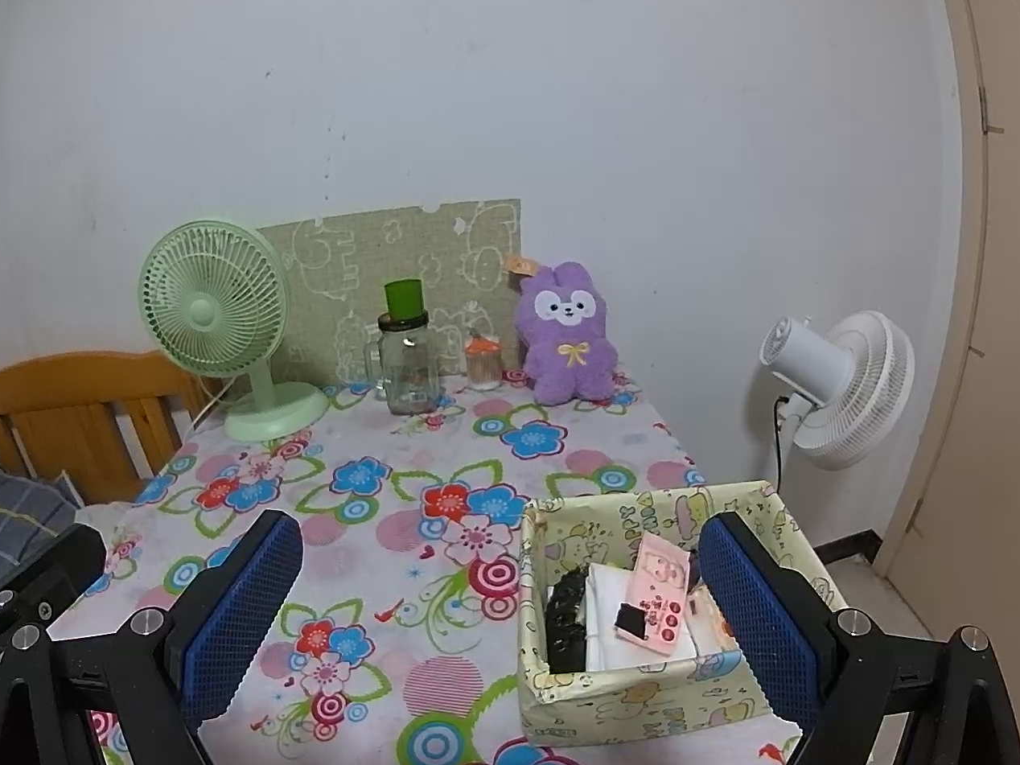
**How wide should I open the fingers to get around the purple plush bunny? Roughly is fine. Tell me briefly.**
Somewhere near 13 cm.

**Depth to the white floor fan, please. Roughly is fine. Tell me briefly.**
About 67 cm from the camera.

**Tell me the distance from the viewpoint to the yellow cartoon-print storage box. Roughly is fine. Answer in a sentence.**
It's about 22 cm away.

